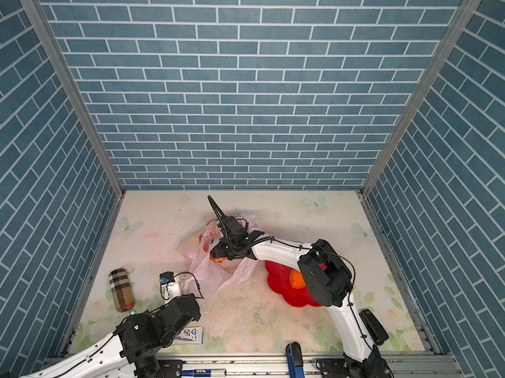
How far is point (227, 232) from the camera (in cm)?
79.0
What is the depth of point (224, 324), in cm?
84.8
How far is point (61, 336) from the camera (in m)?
0.850
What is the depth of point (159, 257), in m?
1.001
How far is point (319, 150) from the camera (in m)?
1.093
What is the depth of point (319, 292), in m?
0.566
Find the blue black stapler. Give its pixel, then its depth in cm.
(294, 347), 75.8 cm
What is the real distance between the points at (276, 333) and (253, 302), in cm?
12.1
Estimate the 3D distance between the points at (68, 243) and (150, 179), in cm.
47.0
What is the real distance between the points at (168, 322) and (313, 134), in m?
0.871
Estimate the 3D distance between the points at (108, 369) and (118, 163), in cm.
87.3
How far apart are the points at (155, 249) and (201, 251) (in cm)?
24.1
